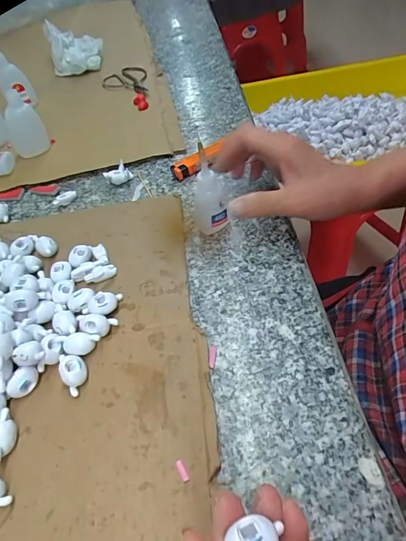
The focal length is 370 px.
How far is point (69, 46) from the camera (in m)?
0.609
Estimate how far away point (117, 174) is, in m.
0.425
